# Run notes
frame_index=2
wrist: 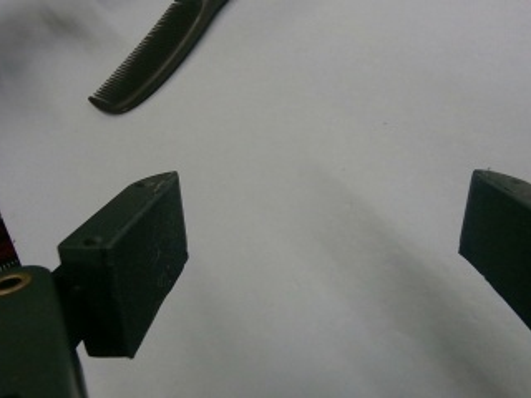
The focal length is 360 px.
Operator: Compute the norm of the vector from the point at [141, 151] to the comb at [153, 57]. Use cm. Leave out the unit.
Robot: 8.0
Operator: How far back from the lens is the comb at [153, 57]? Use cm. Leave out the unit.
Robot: 26.0
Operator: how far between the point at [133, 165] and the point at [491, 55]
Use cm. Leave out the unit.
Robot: 20.3
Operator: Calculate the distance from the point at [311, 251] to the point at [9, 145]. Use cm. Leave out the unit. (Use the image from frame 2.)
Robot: 24.9
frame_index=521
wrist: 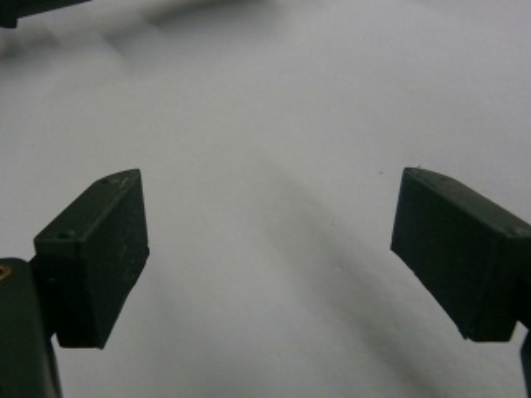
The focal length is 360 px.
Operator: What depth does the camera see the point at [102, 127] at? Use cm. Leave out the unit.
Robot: 21.3
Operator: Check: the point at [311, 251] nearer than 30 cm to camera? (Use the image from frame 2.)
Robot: yes
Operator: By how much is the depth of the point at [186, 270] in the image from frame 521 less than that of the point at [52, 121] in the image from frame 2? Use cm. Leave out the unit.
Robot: 11.6
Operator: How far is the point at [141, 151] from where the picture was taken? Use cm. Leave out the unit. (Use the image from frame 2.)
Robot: 22.4
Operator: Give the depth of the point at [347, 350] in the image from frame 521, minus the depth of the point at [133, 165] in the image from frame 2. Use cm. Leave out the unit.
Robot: -9.0
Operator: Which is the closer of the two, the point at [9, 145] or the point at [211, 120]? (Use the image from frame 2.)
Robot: point at [211, 120]
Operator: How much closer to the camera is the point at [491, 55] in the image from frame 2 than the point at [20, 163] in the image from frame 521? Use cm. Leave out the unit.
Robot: 4.6
